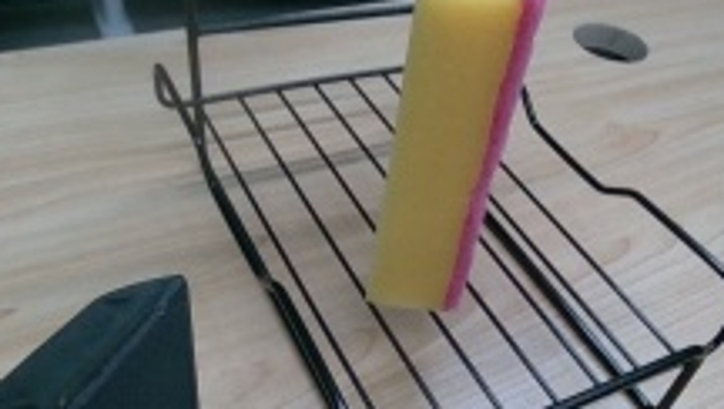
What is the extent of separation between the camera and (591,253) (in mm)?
321

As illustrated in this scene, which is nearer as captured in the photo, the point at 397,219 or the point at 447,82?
the point at 447,82

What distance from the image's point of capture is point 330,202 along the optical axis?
12.90 inches

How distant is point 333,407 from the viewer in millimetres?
242

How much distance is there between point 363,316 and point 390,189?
0.087m

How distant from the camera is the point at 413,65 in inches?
7.19

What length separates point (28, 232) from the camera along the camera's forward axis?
0.296m

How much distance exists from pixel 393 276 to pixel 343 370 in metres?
0.052

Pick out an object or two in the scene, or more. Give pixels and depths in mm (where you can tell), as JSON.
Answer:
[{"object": "wire rack", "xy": [561, 333]}, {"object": "sponge", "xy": [454, 112], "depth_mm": 187}]

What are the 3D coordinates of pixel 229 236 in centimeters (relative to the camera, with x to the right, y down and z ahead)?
(-5.5, 1.4, 30.6)

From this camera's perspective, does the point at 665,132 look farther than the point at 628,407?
Yes

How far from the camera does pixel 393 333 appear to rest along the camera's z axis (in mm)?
274

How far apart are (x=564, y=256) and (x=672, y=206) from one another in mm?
76

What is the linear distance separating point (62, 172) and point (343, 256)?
0.129 m

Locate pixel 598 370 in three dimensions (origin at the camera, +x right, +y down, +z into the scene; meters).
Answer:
(0.091, 0.064, 0.271)

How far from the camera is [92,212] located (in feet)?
1.013

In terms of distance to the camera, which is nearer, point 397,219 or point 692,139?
point 397,219

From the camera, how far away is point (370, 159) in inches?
13.95
